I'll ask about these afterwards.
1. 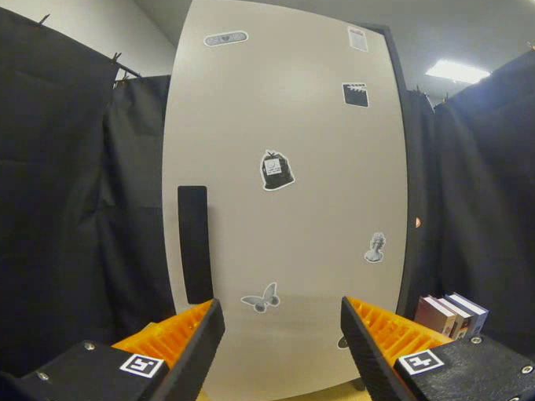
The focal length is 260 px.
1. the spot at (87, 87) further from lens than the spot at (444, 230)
No
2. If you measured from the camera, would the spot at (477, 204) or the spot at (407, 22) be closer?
spot at (477, 204)
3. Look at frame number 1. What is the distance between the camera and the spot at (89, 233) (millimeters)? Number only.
835
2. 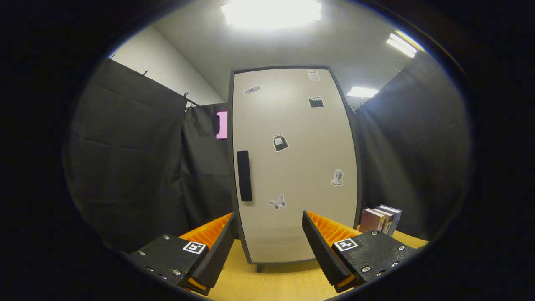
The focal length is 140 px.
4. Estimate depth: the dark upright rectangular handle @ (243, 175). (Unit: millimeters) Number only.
311
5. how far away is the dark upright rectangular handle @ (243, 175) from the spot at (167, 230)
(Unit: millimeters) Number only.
924
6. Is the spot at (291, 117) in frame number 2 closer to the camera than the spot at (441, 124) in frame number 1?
Yes
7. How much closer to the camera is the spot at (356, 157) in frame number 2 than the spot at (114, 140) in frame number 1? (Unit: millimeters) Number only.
635
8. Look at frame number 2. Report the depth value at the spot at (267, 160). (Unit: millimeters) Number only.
318
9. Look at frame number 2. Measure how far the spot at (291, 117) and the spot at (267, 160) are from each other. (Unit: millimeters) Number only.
132
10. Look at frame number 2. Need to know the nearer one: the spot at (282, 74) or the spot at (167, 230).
spot at (282, 74)
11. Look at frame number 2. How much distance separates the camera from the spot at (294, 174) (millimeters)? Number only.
314
